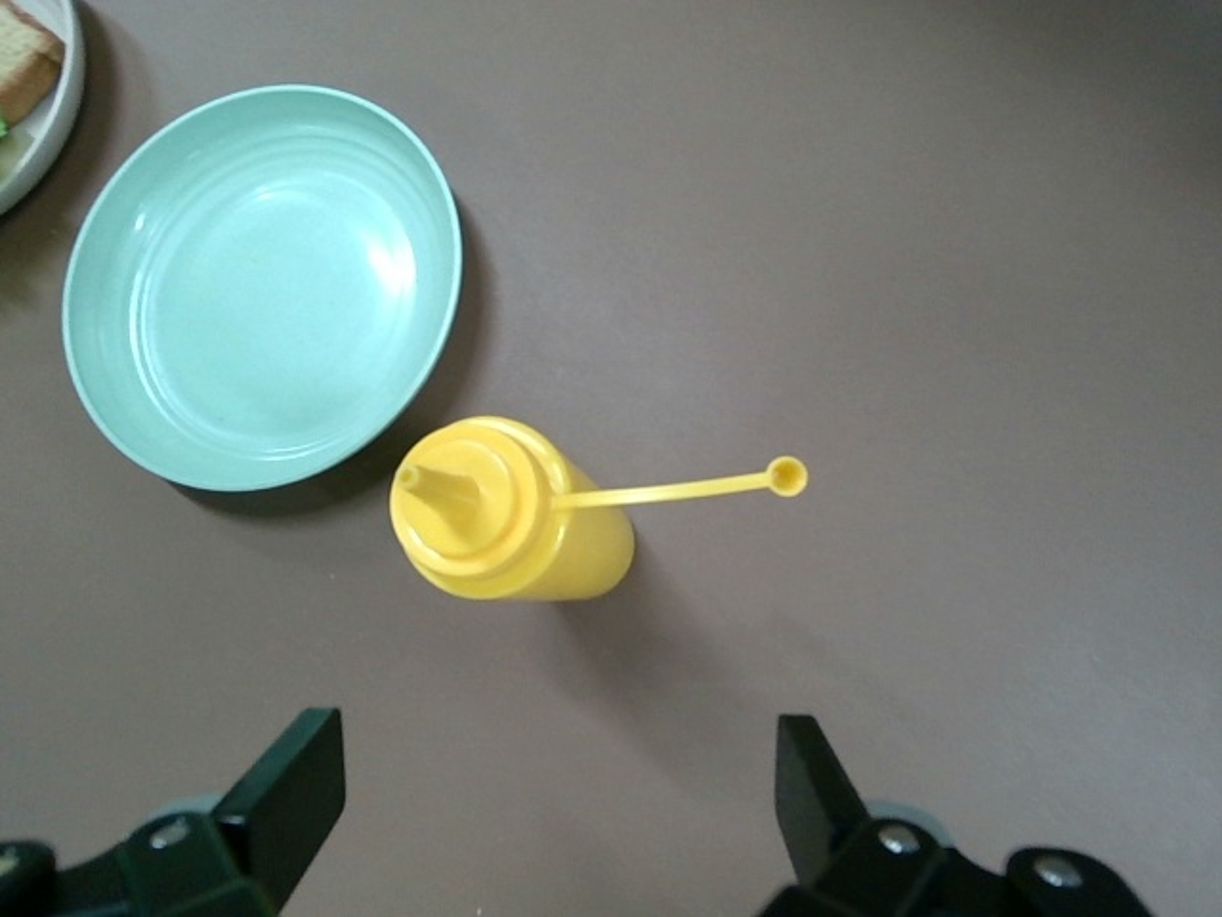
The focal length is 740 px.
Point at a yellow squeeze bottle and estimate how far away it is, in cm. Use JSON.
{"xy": [499, 516], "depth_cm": 17.4}
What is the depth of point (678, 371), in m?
0.332
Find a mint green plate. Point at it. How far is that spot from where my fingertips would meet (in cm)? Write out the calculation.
Where the fingertips would meet: pixel (567, 731), depth ≈ 16.4 cm
Mint green plate: pixel (260, 295), depth ≈ 36.2 cm
Forward = object depth − fingertip depth = 36.2 − 16.4 = 19.8 cm
Right of the fingertips ≈ -16.4 cm
Down from the fingertips ≈ -14.2 cm
Straight-line distance = √(forward² + right² + down²) = √(19.8² + (-16.4)² + (-14.2)²) = 29.4 cm
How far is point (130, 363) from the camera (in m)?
0.356
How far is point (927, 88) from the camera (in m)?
0.341
